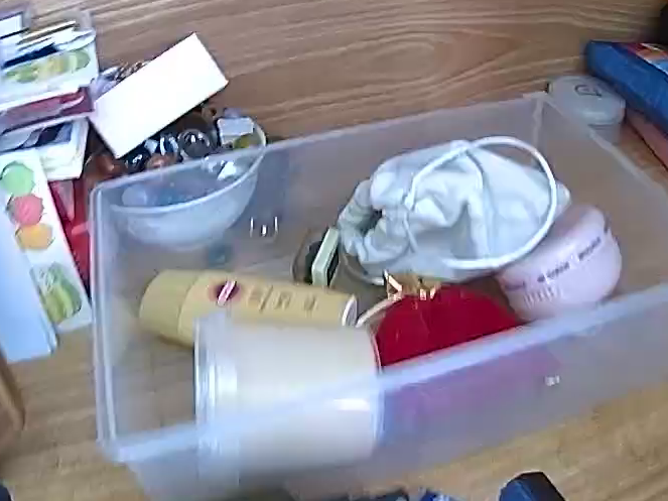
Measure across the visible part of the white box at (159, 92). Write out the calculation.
Real span ≈ 7.1 cm
Opposite edges: (100, 132), (212, 58)
Span in pixels = √((212 − 100)² + (132 − 58)²) = 134 px
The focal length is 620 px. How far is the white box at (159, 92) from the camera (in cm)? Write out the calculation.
Distance = focal length × real span ÷ span in pixels = 620 × 7.1 ÷ 134 = 32.9 cm
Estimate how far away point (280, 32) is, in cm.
37.3
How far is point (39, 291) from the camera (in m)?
0.310
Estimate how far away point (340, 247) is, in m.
0.324
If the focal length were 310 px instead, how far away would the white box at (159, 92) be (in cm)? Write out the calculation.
Distance = focal length × real span ÷ span in pixels = 310 × 7.1 ÷ 134 = 16.4 cm
